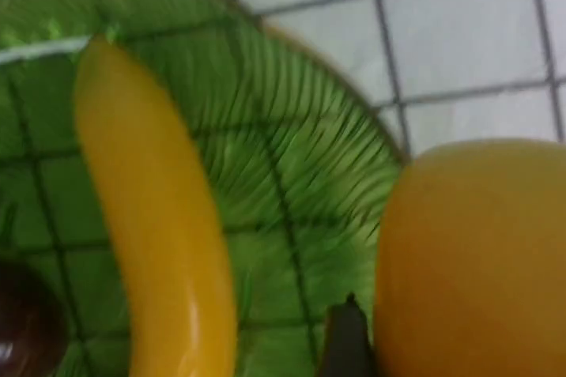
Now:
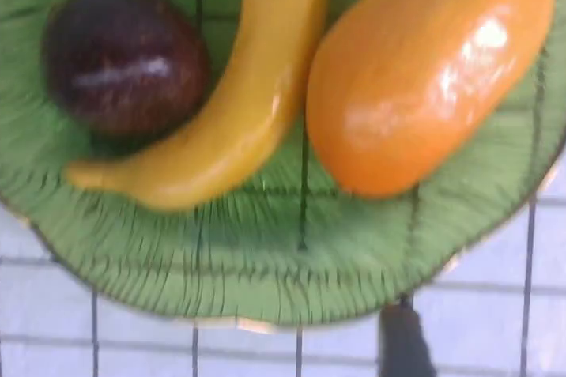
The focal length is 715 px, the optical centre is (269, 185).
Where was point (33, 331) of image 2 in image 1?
out of view
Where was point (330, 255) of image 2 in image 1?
out of view
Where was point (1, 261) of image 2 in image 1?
out of view
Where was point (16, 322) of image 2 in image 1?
out of view
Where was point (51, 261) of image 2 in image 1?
out of view
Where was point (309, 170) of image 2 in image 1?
out of view
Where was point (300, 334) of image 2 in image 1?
out of view
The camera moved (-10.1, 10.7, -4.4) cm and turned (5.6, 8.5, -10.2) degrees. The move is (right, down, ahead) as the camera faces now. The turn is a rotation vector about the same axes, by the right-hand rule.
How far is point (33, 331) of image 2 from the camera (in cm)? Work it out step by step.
Match in image 1: out of view, so can't triangulate
Depth by eye: about 34.0 cm
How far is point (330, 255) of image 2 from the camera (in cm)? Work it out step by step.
Match in image 1: out of view, so can't triangulate
Depth by eye: about 30.4 cm
